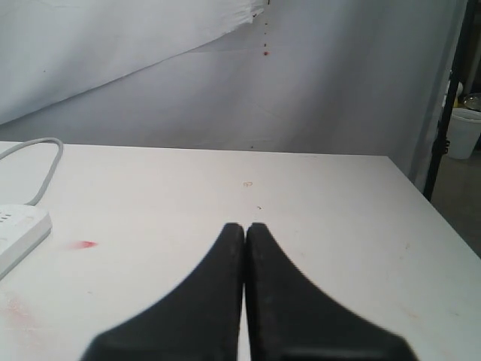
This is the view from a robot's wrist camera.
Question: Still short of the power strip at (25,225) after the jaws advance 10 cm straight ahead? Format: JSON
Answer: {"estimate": true}

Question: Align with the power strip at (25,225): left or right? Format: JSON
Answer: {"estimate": "left"}

